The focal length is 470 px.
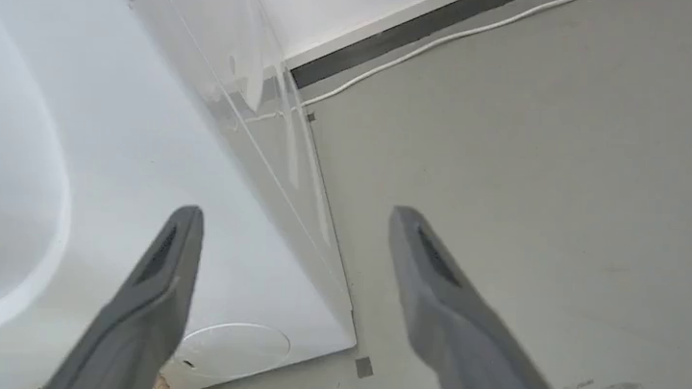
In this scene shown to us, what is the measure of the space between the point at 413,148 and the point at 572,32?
0.306m

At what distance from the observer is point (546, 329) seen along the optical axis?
492 millimetres

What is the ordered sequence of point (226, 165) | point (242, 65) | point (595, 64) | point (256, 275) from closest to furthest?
point (226, 165) < point (256, 275) < point (242, 65) < point (595, 64)

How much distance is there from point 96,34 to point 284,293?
0.256 m

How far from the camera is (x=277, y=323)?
0.433m

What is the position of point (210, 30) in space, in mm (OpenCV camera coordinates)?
(-100, -121, 333)

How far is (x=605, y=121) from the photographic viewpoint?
0.634 metres

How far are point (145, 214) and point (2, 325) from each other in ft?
0.626

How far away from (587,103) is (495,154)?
0.453ft

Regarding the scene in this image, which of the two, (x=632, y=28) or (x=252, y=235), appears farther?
(x=632, y=28)

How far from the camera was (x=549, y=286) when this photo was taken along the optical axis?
0.519 meters

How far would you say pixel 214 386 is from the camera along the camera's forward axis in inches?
21.03

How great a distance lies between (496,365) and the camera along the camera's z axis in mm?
75

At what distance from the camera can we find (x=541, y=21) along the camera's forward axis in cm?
79.2

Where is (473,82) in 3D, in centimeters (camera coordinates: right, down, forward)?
(19.2, -17.3, 75.3)

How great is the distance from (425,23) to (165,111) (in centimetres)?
67.8

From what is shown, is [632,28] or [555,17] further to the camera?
[555,17]

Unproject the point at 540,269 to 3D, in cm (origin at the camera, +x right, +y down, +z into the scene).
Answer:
(20.6, 8.0, 53.4)

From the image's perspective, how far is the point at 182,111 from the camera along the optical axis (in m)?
0.255

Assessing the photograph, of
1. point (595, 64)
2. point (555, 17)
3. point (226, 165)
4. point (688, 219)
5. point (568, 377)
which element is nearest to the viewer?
point (226, 165)

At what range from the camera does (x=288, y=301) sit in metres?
0.410

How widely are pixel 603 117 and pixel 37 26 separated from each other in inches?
25.18

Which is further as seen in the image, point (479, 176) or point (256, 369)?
point (479, 176)
